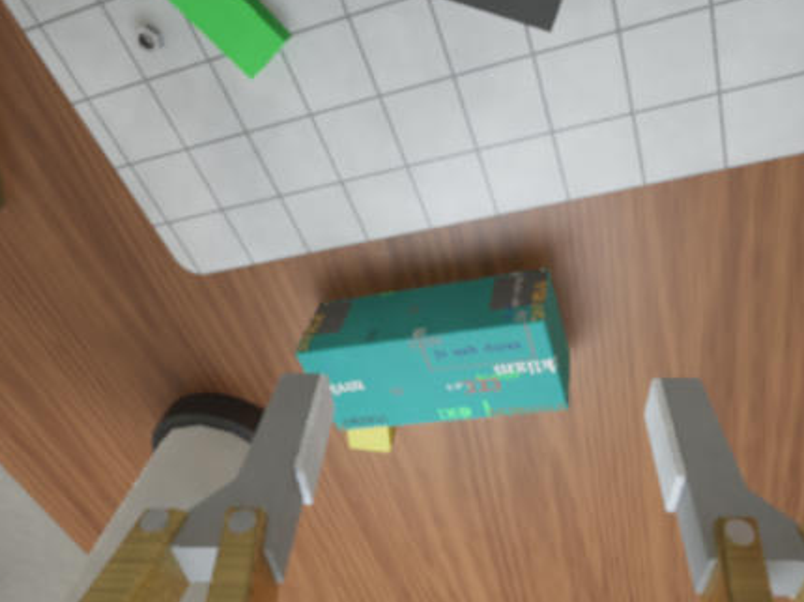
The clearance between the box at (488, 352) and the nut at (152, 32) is 138 mm.
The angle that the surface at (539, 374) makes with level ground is 0°.
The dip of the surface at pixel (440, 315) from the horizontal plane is 90°.
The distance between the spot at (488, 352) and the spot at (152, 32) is 192 mm.
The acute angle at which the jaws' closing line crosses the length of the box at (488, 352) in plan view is 15°.
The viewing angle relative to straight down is 40°.
